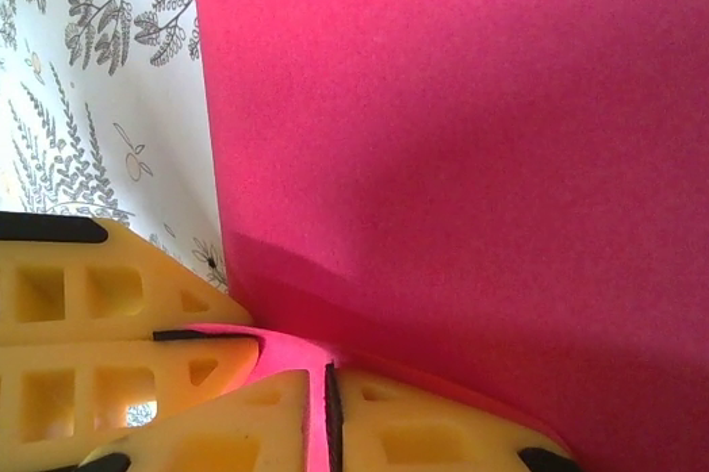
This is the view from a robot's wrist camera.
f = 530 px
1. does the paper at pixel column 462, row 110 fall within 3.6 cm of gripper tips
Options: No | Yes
No
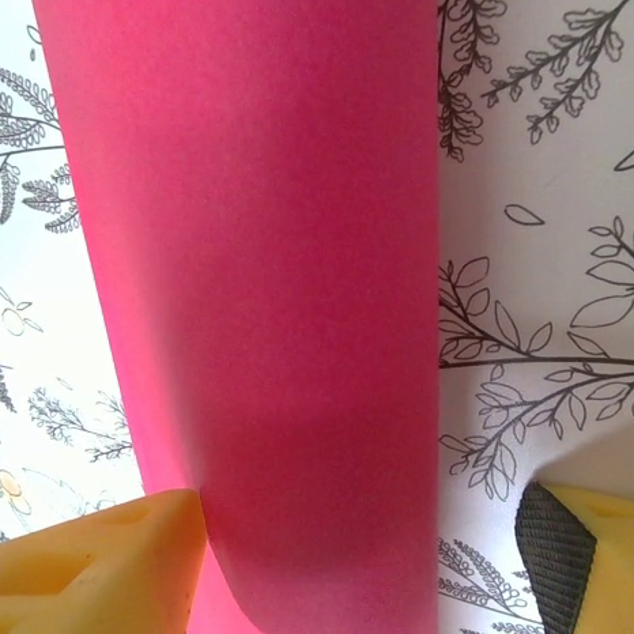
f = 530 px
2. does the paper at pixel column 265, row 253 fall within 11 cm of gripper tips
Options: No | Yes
Yes
